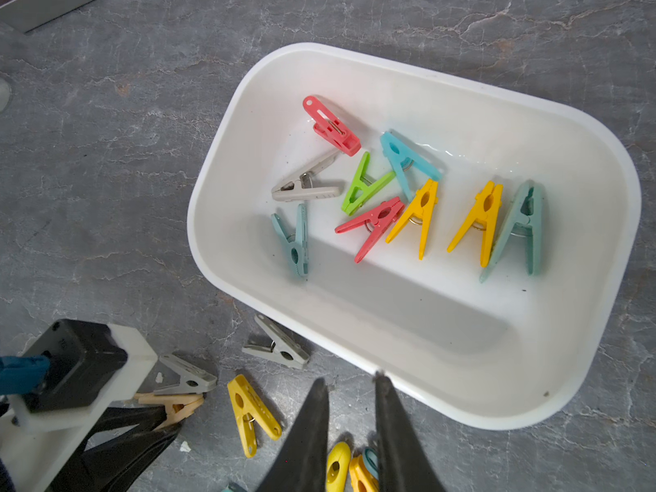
In this wrist-cam shot, is the white storage box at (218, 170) on the left or the right side of the fingers?
(a) right (b) left
b
in gripper-cam coordinates, is the white storage box an up move or a down move?
(a) down (b) up
b
Give me the depth of the white storage box.
(a) 0.387 metres (b) 0.194 metres
b
